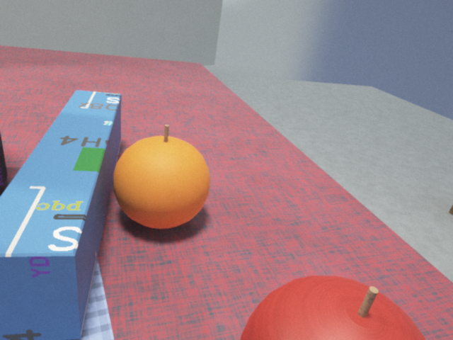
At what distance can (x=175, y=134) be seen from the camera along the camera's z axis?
35.8cm

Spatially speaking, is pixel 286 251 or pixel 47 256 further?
pixel 286 251

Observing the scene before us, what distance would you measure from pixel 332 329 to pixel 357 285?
0.025 m

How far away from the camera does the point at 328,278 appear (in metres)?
0.119

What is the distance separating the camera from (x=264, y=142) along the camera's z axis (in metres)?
0.374

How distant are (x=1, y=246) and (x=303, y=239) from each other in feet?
0.566

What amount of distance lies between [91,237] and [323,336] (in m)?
0.113

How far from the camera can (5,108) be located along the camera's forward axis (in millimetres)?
353

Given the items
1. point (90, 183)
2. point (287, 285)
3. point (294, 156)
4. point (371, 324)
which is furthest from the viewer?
point (294, 156)

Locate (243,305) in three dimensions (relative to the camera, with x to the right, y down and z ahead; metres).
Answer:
(0.008, 0.069, 0.173)

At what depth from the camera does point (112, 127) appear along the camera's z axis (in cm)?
23.6

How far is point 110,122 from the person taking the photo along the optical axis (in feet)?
0.767

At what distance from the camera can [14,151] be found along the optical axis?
0.907 ft

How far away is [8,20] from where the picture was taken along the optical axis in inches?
112.90

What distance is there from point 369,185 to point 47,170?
2376 mm

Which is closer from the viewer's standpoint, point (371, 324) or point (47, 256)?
point (371, 324)

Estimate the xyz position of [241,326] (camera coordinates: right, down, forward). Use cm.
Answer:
(0.7, 7.5, 16.1)

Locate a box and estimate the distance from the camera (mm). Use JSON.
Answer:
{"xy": [58, 221], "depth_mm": 136}
